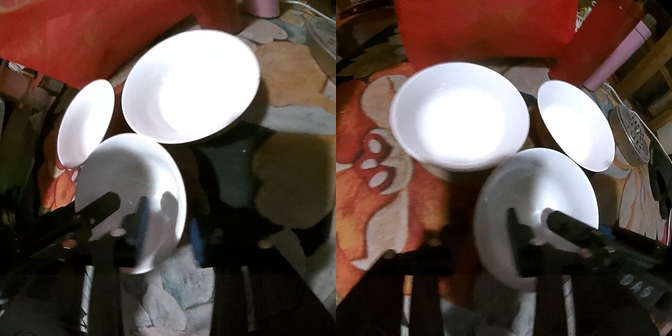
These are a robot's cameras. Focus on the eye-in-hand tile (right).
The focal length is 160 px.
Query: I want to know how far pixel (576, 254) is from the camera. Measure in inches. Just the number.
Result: 2.6
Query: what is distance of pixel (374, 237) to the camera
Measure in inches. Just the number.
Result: 3.8
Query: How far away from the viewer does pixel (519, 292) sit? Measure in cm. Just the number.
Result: 12.3
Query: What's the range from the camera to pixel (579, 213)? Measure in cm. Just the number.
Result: 12.9
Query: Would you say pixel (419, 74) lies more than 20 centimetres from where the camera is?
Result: no
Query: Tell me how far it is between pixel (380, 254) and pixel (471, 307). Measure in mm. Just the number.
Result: 99
